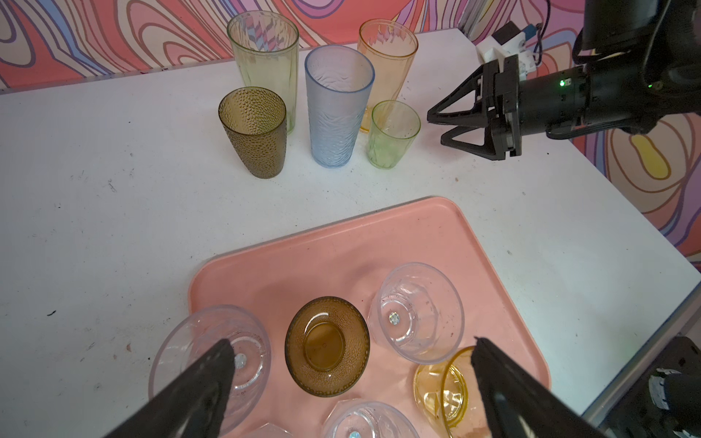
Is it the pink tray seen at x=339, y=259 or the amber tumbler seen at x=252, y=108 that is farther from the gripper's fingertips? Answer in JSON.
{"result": "amber tumbler"}
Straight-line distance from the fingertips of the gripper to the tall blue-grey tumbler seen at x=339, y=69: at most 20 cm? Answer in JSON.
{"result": false}
